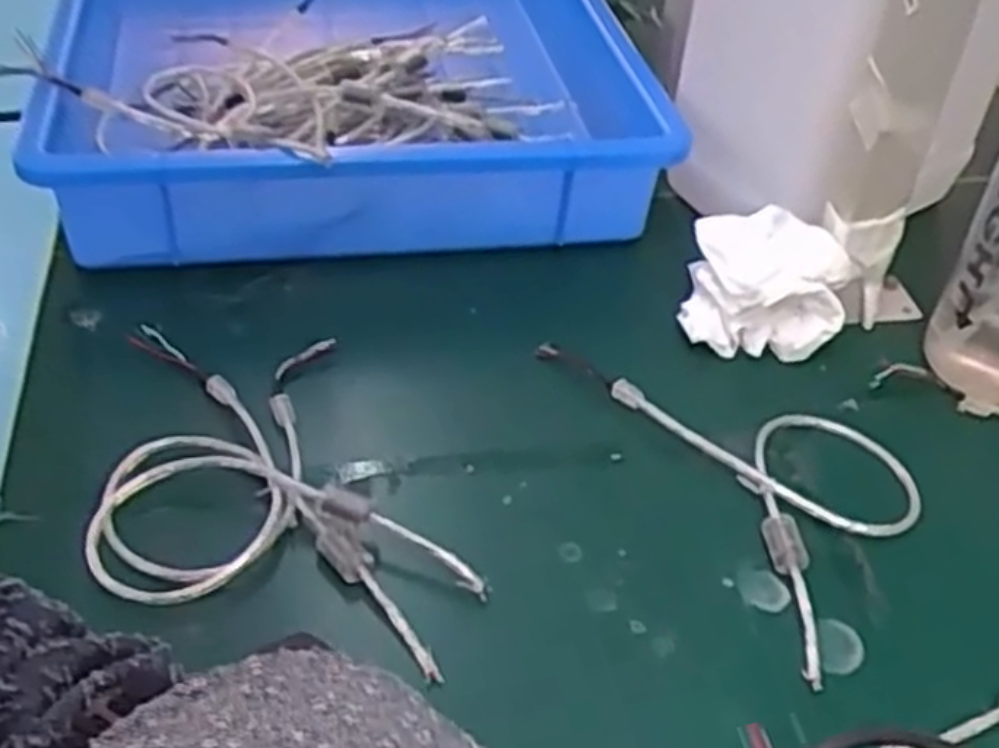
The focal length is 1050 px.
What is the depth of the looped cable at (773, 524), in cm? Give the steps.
Edge pixels: (540, 345), (822, 688)
Actual size ≈ 22.3 cm
Size in pixels = √((822 − 540)² + (688 − 345)²) = 444 px
Depth = focal length × actual size / size in pixels = 1050 × 22.3 / 444 = 52.7 cm
